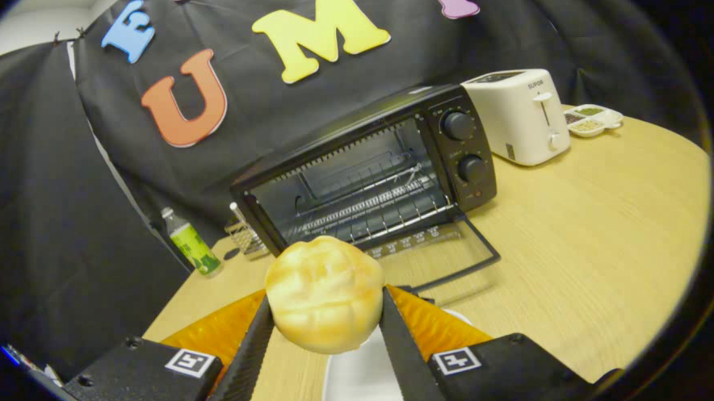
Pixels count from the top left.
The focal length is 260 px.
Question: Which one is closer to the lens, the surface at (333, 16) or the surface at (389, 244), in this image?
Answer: the surface at (389, 244)

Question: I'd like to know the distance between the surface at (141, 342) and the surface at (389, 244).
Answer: 33.8 centimetres

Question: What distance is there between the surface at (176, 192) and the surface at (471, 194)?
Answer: 84.3 centimetres

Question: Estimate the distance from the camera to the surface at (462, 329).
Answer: 9.2 centimetres

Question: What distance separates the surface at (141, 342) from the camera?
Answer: 5.5 centimetres

